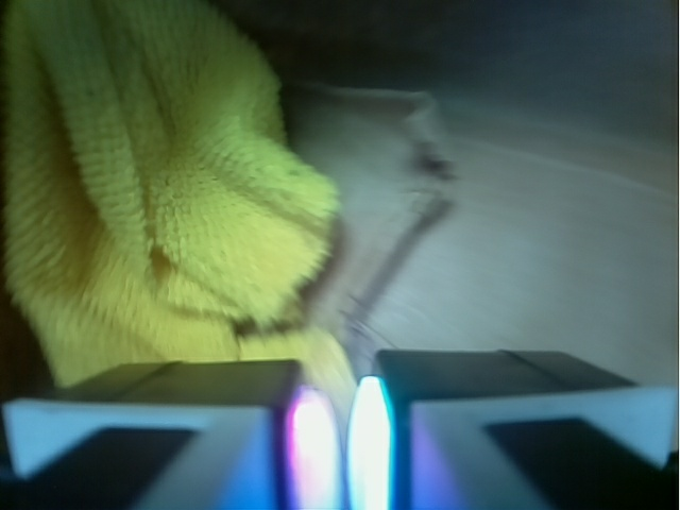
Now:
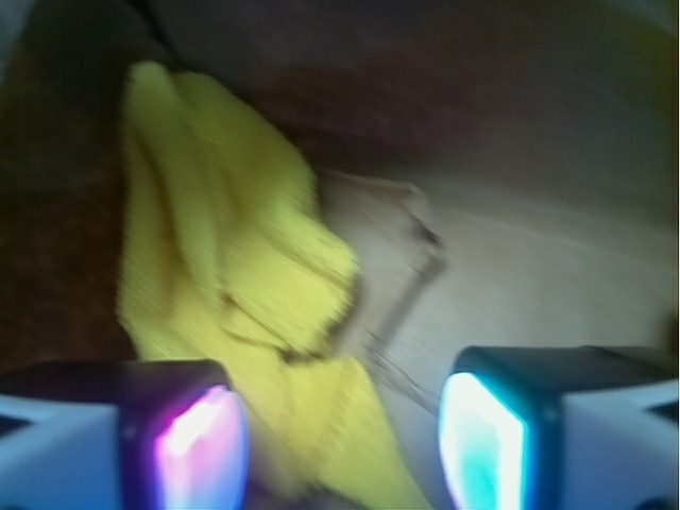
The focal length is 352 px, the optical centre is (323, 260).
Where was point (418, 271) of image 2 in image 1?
[419, 212]
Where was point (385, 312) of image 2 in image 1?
[372, 266]
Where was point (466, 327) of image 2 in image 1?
[478, 287]
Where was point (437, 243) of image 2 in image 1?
[446, 176]
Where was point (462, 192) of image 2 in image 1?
[478, 114]
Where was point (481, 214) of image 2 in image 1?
[502, 141]
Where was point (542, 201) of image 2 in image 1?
[580, 127]
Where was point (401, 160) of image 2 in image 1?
[399, 71]
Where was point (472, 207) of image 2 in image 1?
[490, 133]
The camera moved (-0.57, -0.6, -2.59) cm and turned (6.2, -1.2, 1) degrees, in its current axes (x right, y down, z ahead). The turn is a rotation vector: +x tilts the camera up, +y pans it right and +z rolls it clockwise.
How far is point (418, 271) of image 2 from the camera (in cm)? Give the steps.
Match in image 1: (419, 212)
Lens distortion: small
Corrected for the turn = (419, 212) rotated by (-6.2, 1.2, -1) degrees = (426, 248)
Parallax in y = 248 - 271 = -23 px
Pixels from centre = 248 - 260 = -12 px
Depth = (focal length * move down - pixels from centre * move ahead) / parallax = (352 * (-0.6) - (-12) * (-2.59)) / (-23) = (-211.2 - 31.08) / (-23) = -242.28 / (-23) = 10.5 cm
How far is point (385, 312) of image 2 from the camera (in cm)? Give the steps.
Match in image 1: (372, 266)
Lens distortion: small
Corrected for the turn = (372, 266) rotated by (-6.2, 1.2, -1) degrees = (380, 303)
Parallax in y = 303 - 312 = -9 px, too small to triangulate
Depth ≈ 10.7 cm
